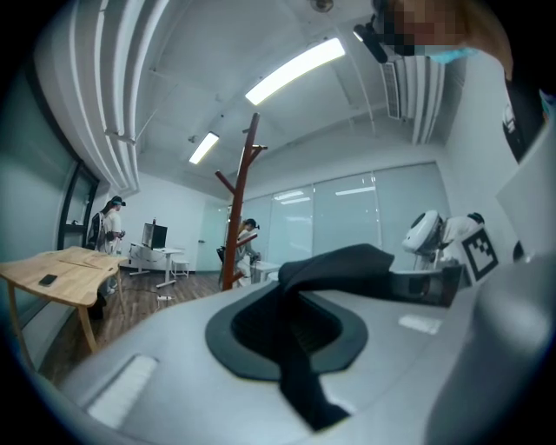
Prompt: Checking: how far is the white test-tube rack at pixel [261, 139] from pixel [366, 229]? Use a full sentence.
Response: The camera can't see the white test-tube rack from here.

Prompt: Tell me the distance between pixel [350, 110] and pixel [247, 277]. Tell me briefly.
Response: Straight-line distance, pixel [350, 110] to pixel [247, 277]: 3.7 m.

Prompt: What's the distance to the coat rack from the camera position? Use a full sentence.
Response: The coat rack is at a depth of 0.4 m.

